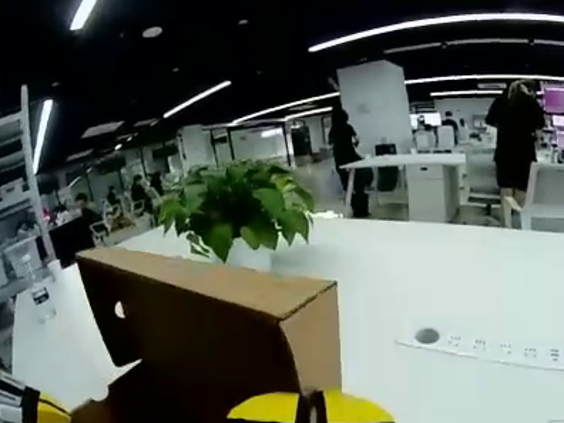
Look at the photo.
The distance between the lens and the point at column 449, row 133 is 15.5 feet.
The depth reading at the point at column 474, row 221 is 8.9 feet.
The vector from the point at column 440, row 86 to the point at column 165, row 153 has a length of 19.8 feet.
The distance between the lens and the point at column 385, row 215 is 13.1 feet.
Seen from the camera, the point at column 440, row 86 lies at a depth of 17.7 feet.
